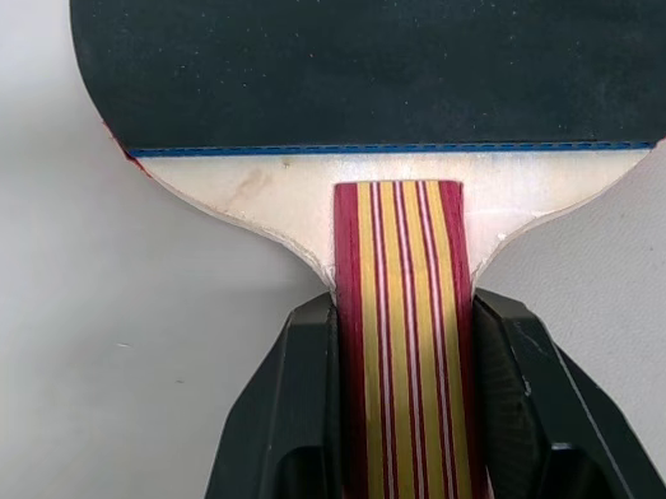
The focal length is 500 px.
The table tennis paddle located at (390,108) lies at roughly 10 centimetres from the camera.
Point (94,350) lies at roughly 11 centimetres from the camera.
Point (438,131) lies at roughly 10 centimetres from the camera.
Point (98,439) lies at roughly 10 centimetres from the camera.
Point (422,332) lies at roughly 8 centimetres from the camera.
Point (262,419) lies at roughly 6 centimetres from the camera.
